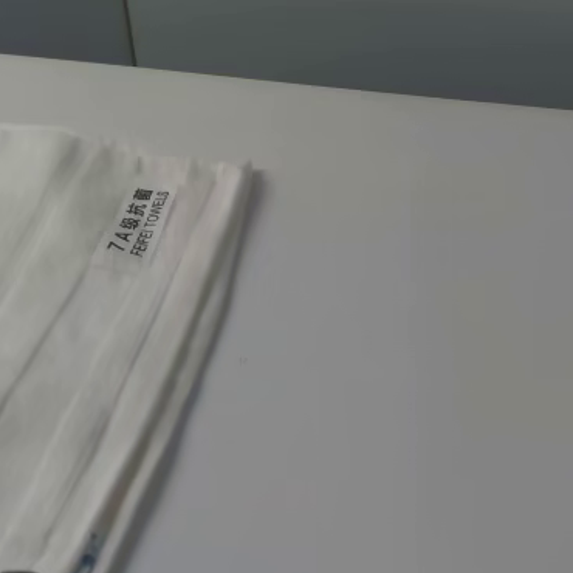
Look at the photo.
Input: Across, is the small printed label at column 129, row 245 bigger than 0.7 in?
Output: Yes.
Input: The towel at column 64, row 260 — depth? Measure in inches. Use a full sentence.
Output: The distance between the camera and the towel at column 64, row 260 comes out to 20.5 in.
